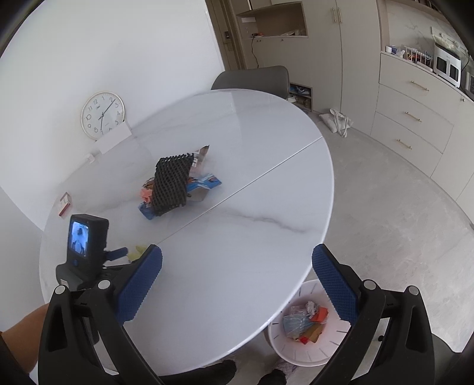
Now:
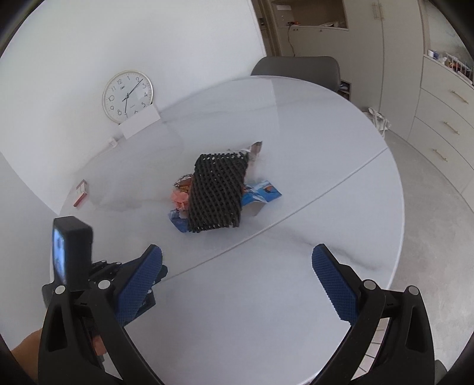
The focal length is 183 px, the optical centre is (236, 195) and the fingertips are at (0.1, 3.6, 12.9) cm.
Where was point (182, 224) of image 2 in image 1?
[148, 212]
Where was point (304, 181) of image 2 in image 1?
[241, 171]
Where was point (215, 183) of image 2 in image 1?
[169, 177]
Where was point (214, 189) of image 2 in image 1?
[169, 182]
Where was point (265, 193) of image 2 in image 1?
[209, 183]
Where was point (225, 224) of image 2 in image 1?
[175, 204]
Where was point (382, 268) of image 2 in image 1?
[312, 230]
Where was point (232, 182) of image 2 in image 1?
[180, 174]
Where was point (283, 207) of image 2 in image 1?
[224, 192]
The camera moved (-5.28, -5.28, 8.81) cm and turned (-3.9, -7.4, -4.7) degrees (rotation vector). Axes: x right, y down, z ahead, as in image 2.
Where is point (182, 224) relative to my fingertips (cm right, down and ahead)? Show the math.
Same point in image 1: (148, 212)
Lens distortion: small
With the camera's turn undone = (148, 212) rotated by (3.9, 7.4, 4.7) degrees = (175, 193)
Parallax in y = 193 - 224 = -31 px
Pixels from centre = 193 - 195 = -2 px
Depth = (focal length * move down - pixels from centre * move ahead) / parallax = (183 * (-5.28) - (-2) * 8.81) / (-31) = (-966.24 - (-17.62)) / (-31) = -948.62 / (-31) = 30.6 cm
Right of the camera ~ -9.3 cm
Down from the camera ~ 5.1 cm
From the fingertips = (right, down, depth) - fingertips = (-9.3, 5.1, 30.6) - (0.1, 3.6, 12.9) = (-9.4, 1.5, 17.7) cm
Would the fingertips close on that exact spot? no
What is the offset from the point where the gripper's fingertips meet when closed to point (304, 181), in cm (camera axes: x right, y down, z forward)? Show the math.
Same point in image 1: (241, 171)
Lens distortion: too large to triangulate
Estimated depth ~ 32.0 cm
Right of the camera ~ 12.4 cm
Down from the camera ~ -2.6 cm
From the fingertips = (right, down, depth) - fingertips = (12.4, -2.6, 32.0) - (0.1, 3.6, 12.9) = (12.3, -6.2, 19.1) cm
Would the fingertips close on that exact spot? no
